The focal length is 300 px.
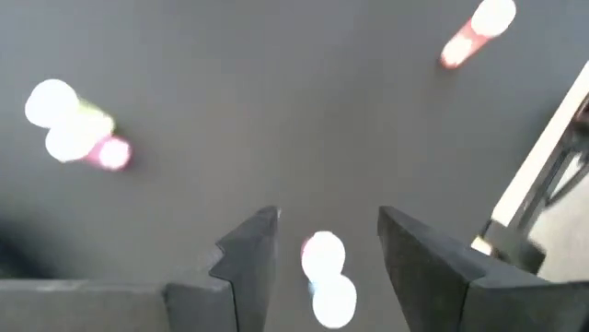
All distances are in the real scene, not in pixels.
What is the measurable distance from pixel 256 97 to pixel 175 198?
0.115 metres

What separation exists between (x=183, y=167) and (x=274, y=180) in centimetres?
8.0

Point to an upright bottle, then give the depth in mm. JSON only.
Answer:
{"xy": [324, 258], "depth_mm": 190}

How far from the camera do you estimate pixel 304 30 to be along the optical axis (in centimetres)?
28.9

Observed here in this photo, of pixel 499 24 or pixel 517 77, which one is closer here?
pixel 499 24

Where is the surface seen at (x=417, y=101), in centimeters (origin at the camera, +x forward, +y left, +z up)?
(28.7, -11.7, 6.5)

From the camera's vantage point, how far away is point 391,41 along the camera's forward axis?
0.969 ft

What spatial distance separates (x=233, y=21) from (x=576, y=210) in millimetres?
376

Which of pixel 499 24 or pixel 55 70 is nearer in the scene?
pixel 499 24

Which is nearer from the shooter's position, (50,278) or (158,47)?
(50,278)

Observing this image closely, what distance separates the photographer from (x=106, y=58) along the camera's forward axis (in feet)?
0.882

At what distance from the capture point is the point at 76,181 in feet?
0.819

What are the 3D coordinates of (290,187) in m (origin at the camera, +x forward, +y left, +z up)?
(0.265, 0.006, -0.017)

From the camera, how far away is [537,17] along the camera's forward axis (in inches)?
12.36

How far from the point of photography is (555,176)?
0.931ft

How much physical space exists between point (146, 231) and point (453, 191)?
10.83 inches

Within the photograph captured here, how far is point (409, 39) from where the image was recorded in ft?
0.975

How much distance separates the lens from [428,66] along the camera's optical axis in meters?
0.294
